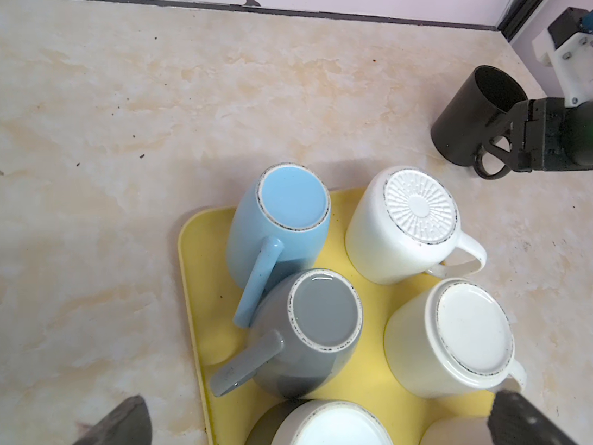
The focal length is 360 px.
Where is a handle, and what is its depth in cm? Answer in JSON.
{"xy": [239, 368], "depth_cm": 24.4}
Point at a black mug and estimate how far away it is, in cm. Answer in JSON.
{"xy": [474, 108], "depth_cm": 44.4}
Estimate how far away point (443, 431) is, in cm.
30.4
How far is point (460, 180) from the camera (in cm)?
49.4
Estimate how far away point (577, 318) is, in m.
0.441
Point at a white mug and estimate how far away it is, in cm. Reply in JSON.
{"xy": [449, 337], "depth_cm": 28.4}
